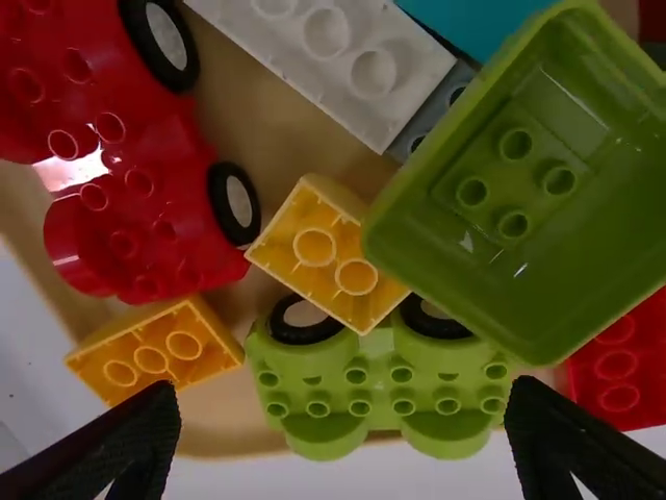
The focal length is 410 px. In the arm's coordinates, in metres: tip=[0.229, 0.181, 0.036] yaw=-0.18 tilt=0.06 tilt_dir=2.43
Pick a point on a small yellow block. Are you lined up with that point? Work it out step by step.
Small yellow block: at (314, 250)
Going straight down, the gripper lands at: (350, 312)
Offset right in the picture: about -0.011 m
Offset up in the picture: about 0.019 m
Picture right, in the arm's axes = (cos(yaw), sin(yaw)) = (cos(-0.18), sin(-0.18)) = (0.984, -0.179)
Picture up, in the arm's axes = (-sin(yaw), cos(yaw)) = (0.179, 0.984)
Move = offset right * picture right + offset up * picture up = -0.011 * (0.984, -0.179) + 0.019 * (0.179, 0.984) = (-0.007, 0.021) m
Target = tip + move = (0.229, 0.181) + (-0.007, 0.021) = (0.222, 0.202) m
Distance to move = sqrt((-0.007)^2 + 0.021^2) = 0.022 m
Lined up (within 0.02 m)? 0.022 >= 0.02, so no
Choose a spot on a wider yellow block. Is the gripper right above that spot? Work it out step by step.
Wider yellow block: at (159, 352)
Going straight down, the gripper lands at: (350, 312)
Offset right in the picture: about -0.069 m
Offset up in the picture: about -0.022 m
Picture right, in the arm's axes = (cos(yaw), sin(yaw)) = (cos(-0.18), sin(-0.18)) = (0.984, -0.179)
Picture up, in the arm's axes = (-sin(yaw), cos(yaw)) = (0.179, 0.984)
Move = offset right * picture right + offset up * picture up = -0.069 * (0.984, -0.179) + (-0.022) * (0.179, 0.984) = (-0.072, -0.009) m
Target = tip + move = (0.229, 0.181) + (-0.072, -0.009) = (0.157, 0.172) m
Distance to move = sqrt((-0.072)^2 + (-0.009)^2) = 0.073 m
Lined up (within 0.02 m)? 0.073 >= 0.02, so no
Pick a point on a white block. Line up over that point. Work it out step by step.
White block: at (324, 52)
Going straight down, the gripper lands at: (350, 312)
Offset right in the picture: about -0.007 m
Offset up in the picture: about 0.075 m
Picture right, in the arm's axes = (cos(yaw), sin(yaw)) = (cos(-0.18), sin(-0.18)) = (0.984, -0.179)
Picture up, in the arm's axes = (-sin(yaw), cos(yaw)) = (0.179, 0.984)
Move = offset right * picture right + offset up * picture up = -0.007 * (0.984, -0.179) + 0.075 * (0.179, 0.984) = (0.007, 0.075) m
Target = tip + move = (0.229, 0.181) + (0.007, 0.075) = (0.236, 0.256) m
Distance to move = sqrt(0.007^2 + 0.075^2) = 0.075 m
Already lined up (within 0.02 m)? 0.075 >= 0.02, so no
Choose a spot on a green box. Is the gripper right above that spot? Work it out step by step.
Green box: at (500, 260)
Going straight down, the gripper lands at: (350, 312)
Offset right in the picture: about 0.040 m
Offset up in the picture: about 0.024 m
Picture right, in the arm's axes = (cos(yaw), sin(yaw)) = (cos(-0.18), sin(-0.18)) = (0.984, -0.179)
Picture up, in the arm's axes = (-sin(yaw), cos(yaw)) = (0.179, 0.984)
Move = offset right * picture right + offset up * picture up = 0.040 * (0.984, -0.179) + 0.024 * (0.179, 0.984) = (0.044, 0.016) m
Target = tip + move = (0.229, 0.181) + (0.044, 0.016) = (0.273, 0.197) m
Distance to move = sqrt(0.044^2 + 0.016^2) = 0.047 m
Lined up (within 0.02 m)? 0.047 >= 0.02, so no
